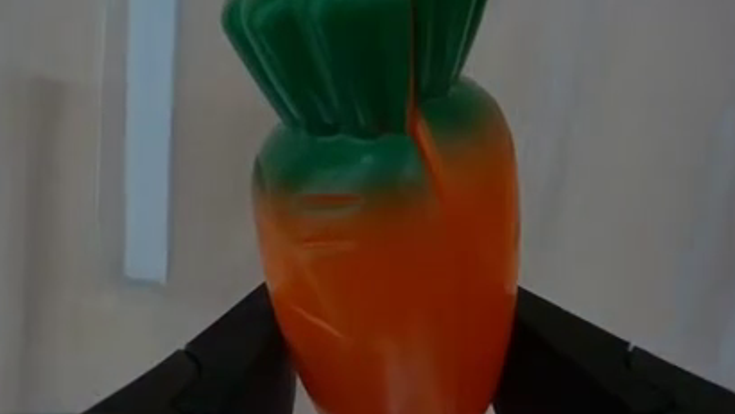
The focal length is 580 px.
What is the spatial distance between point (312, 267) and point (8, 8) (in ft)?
0.425

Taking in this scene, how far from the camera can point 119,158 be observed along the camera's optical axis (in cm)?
15.9

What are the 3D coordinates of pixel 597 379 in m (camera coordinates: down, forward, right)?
(0.020, 0.068, 0.026)

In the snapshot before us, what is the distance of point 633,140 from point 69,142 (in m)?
0.162

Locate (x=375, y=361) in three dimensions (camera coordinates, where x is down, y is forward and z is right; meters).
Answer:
(0.020, 0.077, 0.001)

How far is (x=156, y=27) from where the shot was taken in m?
0.152

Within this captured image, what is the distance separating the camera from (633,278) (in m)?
0.185

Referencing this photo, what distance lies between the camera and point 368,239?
0.234 feet

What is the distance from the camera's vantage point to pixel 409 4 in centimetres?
6.7

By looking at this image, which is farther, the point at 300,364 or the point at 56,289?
the point at 56,289

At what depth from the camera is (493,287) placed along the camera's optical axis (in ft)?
0.258

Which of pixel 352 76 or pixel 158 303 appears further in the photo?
pixel 158 303

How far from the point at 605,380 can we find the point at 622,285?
128 millimetres

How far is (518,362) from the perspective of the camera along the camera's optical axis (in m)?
0.087

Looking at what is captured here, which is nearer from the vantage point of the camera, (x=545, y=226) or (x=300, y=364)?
(x=300, y=364)

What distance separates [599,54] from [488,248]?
11.3cm

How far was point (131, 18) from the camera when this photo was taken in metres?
0.151
